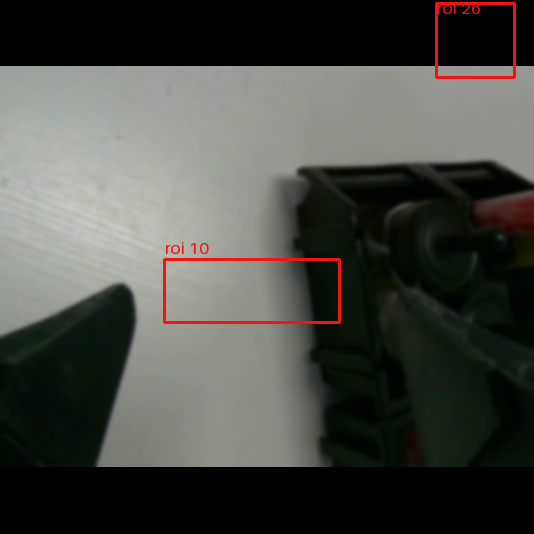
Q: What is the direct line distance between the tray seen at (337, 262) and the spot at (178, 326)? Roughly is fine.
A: My estimate is 0.12m.
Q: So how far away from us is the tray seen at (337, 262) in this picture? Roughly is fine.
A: 0.33m or so.
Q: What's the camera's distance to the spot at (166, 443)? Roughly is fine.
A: It's roughly 0.32m from the lens.
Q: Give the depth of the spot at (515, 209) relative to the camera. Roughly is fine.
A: 0.36m or so.
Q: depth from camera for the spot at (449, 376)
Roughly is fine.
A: Approximately 0.10m.
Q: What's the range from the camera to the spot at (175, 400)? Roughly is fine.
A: 0.32m, roughly.
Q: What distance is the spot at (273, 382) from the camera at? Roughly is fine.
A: 0.36m or so.
